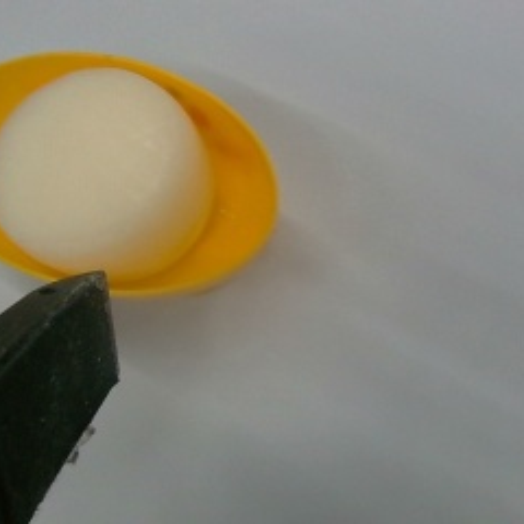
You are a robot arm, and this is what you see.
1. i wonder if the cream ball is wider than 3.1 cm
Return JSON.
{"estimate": true}
